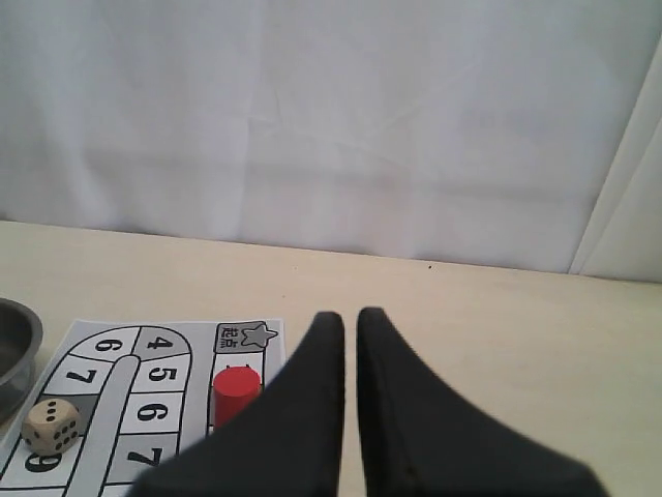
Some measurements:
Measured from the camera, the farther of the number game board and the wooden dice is the number game board.
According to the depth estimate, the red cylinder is 0.367 m from the camera.
